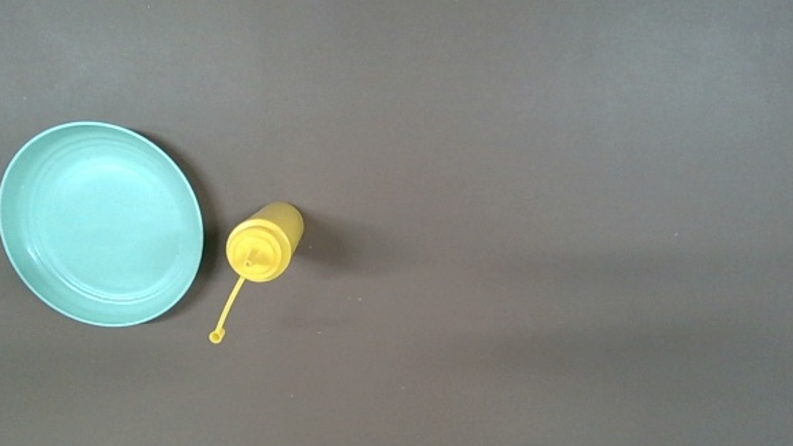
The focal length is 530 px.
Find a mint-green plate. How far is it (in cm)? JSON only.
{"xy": [100, 218], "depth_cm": 52.6}
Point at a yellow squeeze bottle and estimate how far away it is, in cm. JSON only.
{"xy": [261, 243], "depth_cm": 37.9}
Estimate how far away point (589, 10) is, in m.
0.469
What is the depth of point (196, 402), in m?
0.585
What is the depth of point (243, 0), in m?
0.473
